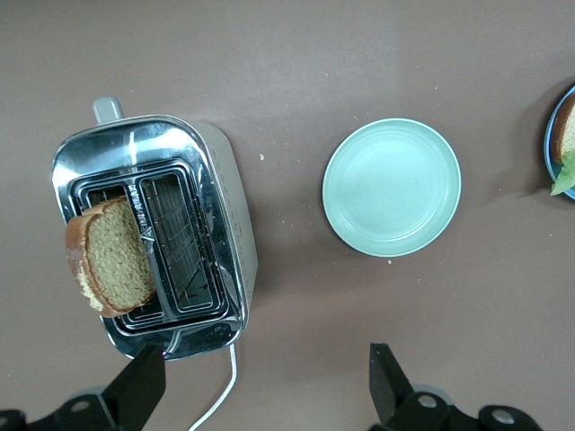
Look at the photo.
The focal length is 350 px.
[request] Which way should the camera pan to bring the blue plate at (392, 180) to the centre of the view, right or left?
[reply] Right.
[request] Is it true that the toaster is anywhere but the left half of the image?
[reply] No.
